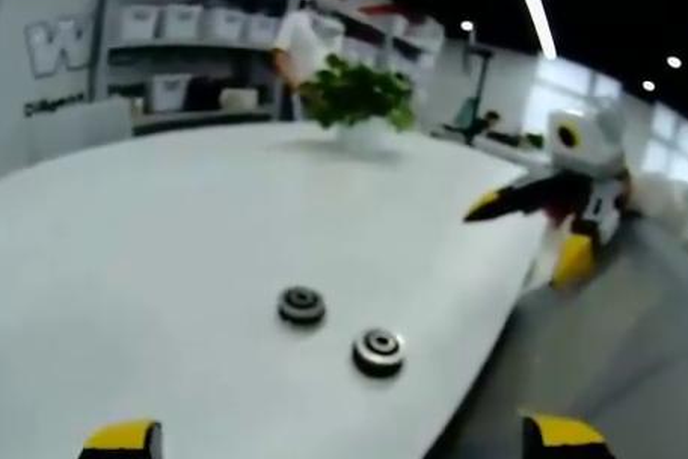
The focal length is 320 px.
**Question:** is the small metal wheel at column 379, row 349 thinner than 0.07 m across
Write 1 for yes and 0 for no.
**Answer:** 1

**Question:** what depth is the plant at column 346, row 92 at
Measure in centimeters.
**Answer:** approx. 80.2 cm

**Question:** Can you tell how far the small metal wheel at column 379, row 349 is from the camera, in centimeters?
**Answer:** approx. 24.7 cm

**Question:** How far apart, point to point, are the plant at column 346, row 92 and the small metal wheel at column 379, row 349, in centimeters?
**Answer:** approx. 79.6 cm

